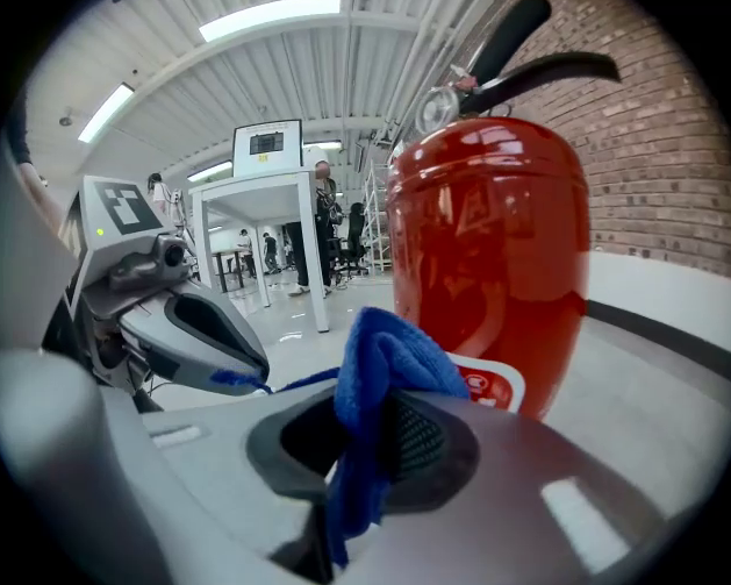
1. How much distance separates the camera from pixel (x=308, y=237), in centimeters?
Close to 72.8cm.
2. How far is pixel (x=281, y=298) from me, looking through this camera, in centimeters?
169.1cm or so.
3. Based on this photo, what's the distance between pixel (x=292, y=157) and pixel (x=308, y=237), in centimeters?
~57.9cm
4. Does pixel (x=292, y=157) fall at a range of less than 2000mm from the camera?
Yes.
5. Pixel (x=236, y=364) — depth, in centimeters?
It's roughly 9.6cm from the lens.
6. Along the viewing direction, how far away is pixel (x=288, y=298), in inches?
Approximately 65.3in.
